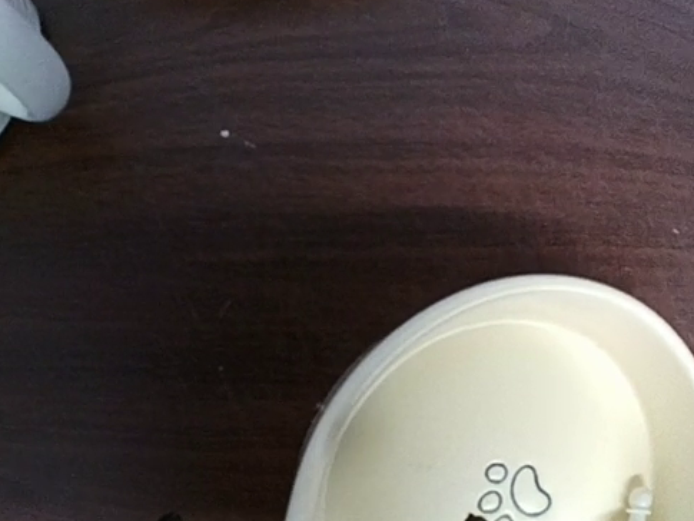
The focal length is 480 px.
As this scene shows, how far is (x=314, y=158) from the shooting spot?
0.152 metres

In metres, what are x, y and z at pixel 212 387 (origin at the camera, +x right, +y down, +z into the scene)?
(-0.039, 0.037, 0.134)

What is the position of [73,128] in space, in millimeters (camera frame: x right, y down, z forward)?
(-96, -48, 148)

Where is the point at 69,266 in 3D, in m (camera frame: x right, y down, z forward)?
(-0.089, 0.001, 0.138)

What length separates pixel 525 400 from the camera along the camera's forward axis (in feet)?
0.426

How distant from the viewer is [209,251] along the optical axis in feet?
0.468

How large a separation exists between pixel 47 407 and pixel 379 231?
12.0 centimetres

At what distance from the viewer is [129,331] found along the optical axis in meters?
0.135

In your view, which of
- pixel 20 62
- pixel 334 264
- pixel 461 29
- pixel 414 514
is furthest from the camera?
pixel 461 29

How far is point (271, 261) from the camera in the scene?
0.471ft

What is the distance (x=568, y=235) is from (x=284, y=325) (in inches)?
3.93

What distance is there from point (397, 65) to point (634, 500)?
0.168m

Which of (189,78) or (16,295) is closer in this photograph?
(16,295)

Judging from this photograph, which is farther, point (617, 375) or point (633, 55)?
point (633, 55)

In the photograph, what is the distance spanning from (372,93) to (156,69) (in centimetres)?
7.7

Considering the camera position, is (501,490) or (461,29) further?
(461,29)

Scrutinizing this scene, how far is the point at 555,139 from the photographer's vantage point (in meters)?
0.161

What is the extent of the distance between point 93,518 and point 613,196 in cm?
21.0

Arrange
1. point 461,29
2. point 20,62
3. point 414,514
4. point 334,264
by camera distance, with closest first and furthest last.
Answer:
point 20,62
point 414,514
point 334,264
point 461,29

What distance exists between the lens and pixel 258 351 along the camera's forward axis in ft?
0.452

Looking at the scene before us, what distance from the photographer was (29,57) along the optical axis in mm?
101

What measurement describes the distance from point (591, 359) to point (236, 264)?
11.1 centimetres

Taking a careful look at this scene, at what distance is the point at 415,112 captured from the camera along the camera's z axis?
0.158 meters
